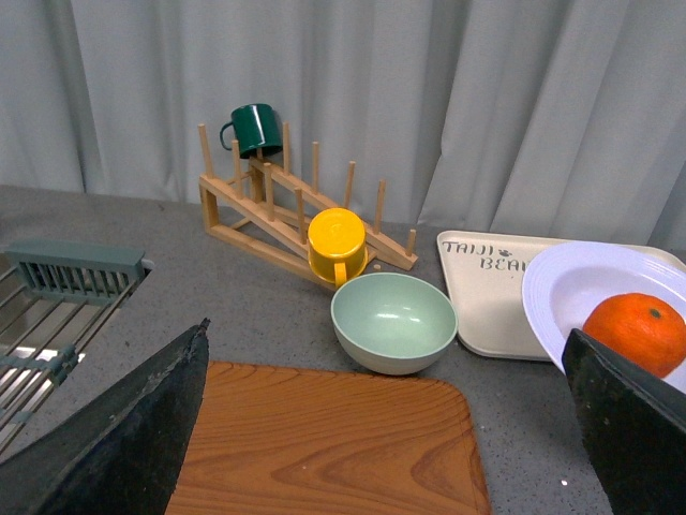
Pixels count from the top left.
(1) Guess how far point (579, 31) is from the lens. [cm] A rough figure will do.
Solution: 56 cm.
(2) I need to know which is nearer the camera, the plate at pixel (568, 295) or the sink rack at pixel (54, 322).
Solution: The plate.
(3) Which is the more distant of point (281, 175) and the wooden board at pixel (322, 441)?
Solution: Point (281, 175).
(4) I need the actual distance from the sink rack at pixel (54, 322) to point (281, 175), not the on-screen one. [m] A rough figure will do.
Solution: 0.39 m.
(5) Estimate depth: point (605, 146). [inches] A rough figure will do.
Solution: 25 in.
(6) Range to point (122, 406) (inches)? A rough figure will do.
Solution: 3 in.
